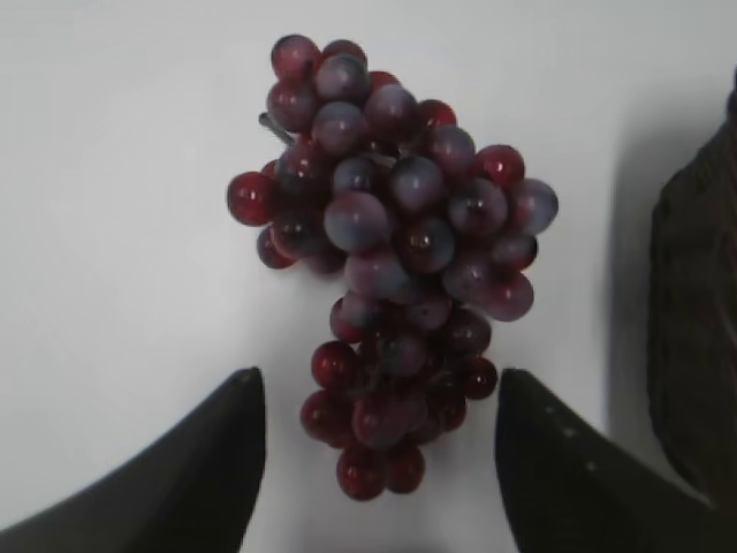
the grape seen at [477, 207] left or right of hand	right
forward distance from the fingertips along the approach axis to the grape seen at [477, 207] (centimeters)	8.4
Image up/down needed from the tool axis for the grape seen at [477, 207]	up
